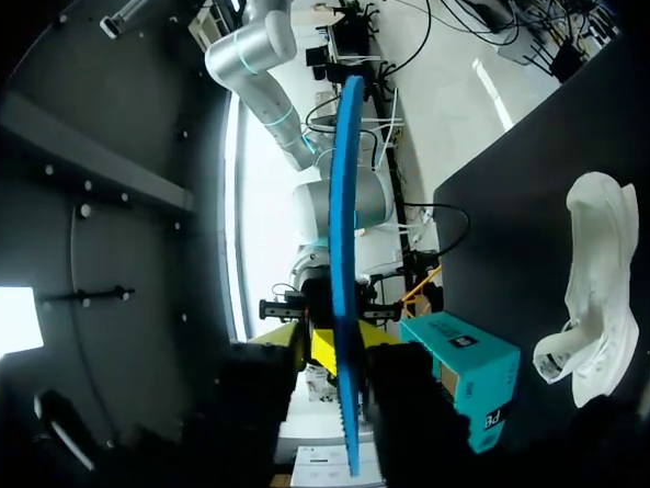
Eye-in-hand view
1. Next, the distance between the teal box at (462, 362) and the spot at pixel (398, 83).
My estimate is 3.18 m.
2. What's the as-the-crow-flies distance from the spot at pixel (194, 146) to the spot at pixel (492, 259)?
Roughly 4.07 m in a straight line.
3. Which of the spot at pixel (194, 146) and the teal box at (462, 362) is the camera farther from?
The spot at pixel (194, 146) is further away.
4. Can you estimate how far the spot at pixel (411, 254) is from the spot at pixel (449, 142)?
Straight line: 1.26 m.
5. Work out how far the spot at pixel (362, 70) is from the camera's viewpoint.
It's 2.43 m away.
6. Who is nearer to the camera, the spot at pixel (492, 259) or the spot at pixel (398, 83)?
I'd say the spot at pixel (492, 259).
7. Compute the depth of the spot at pixel (218, 254) in camera coordinates.
Roughly 2.98 m.
